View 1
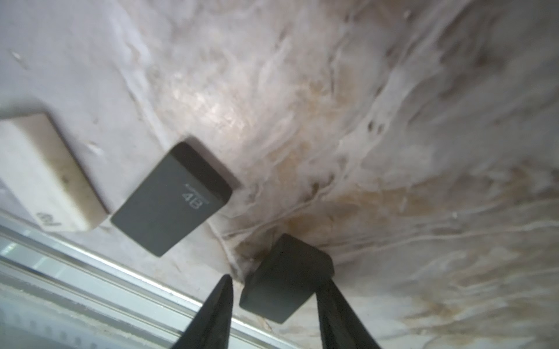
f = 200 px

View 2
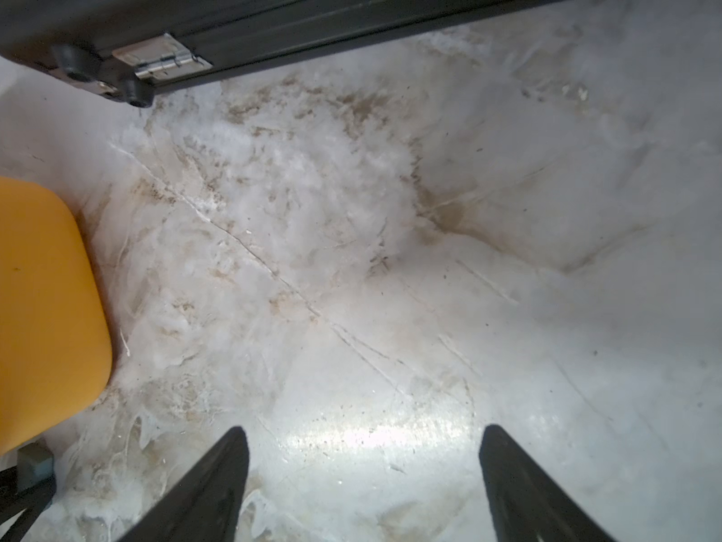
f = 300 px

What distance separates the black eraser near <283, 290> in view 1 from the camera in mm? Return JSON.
{"estimate_mm": 87}

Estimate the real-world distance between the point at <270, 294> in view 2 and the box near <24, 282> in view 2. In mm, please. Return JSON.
{"estimate_mm": 129}

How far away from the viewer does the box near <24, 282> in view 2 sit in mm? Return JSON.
{"estimate_mm": 163}

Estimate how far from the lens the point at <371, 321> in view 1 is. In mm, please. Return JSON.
{"estimate_mm": 107}

